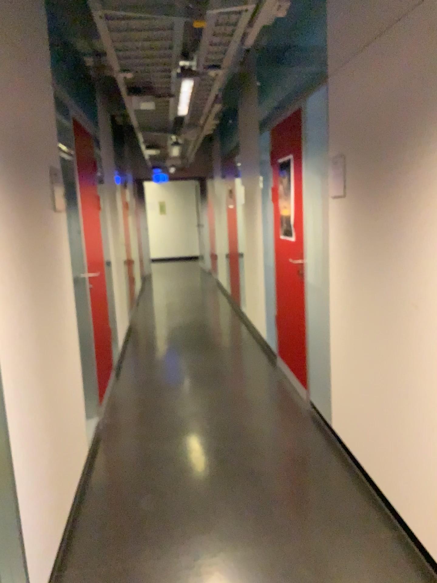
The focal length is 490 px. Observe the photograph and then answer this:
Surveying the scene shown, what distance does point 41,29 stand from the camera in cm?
242

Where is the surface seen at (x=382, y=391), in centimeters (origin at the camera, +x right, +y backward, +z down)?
(76, -228, 49)

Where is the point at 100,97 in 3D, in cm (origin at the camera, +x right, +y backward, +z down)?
(-110, -459, -175)

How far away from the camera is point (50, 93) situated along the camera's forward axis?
2.45 meters

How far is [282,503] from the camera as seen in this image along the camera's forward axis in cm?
244

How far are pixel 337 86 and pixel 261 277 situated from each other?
2464 mm

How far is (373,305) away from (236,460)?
4.10ft

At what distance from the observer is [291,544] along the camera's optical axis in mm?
2145

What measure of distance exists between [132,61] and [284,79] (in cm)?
188

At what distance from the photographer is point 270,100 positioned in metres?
4.61

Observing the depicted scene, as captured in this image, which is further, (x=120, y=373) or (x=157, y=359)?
(x=157, y=359)

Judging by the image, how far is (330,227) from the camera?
284 centimetres

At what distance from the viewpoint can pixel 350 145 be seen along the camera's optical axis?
2492 millimetres

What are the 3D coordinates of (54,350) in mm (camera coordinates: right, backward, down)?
(-735, -2217, 296)

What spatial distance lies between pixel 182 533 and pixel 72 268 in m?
1.49

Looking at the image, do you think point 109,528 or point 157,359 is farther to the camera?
point 157,359

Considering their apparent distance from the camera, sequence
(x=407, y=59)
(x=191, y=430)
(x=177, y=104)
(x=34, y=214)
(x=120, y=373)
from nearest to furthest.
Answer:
(x=407, y=59) → (x=34, y=214) → (x=191, y=430) → (x=177, y=104) → (x=120, y=373)

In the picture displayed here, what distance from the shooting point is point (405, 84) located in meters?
1.86

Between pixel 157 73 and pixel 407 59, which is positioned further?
pixel 157 73

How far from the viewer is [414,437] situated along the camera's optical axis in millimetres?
1988

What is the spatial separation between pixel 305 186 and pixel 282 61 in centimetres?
161

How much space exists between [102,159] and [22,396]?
284cm

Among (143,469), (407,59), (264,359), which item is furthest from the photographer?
(264,359)
